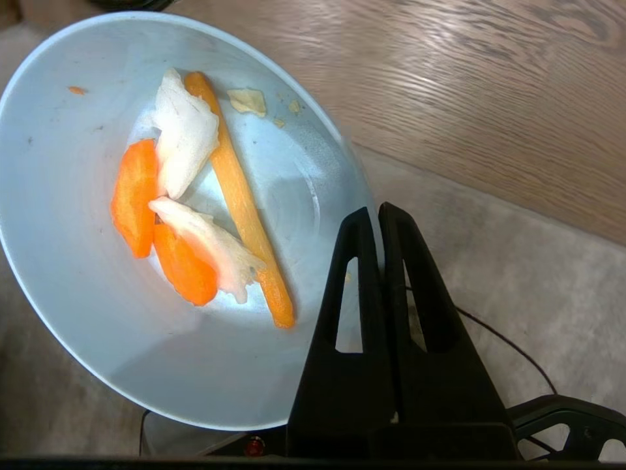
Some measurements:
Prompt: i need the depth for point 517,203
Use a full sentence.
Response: Relative to the camera, point 517,203 sits at a depth of 28.2 inches.

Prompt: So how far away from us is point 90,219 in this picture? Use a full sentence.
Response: The distance between the lens and point 90,219 is 6.0 inches.

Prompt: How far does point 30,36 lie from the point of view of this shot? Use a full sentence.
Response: The z-distance from the camera to point 30,36 is 31.0 inches.

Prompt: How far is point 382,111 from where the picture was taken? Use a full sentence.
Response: Relative to the camera, point 382,111 sits at a depth of 28.3 inches.

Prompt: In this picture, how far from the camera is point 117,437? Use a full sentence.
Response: From the look of it, point 117,437 is 37.9 inches from the camera.

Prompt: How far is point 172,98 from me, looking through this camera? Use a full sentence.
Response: Relative to the camera, point 172,98 sits at a depth of 5.4 inches.

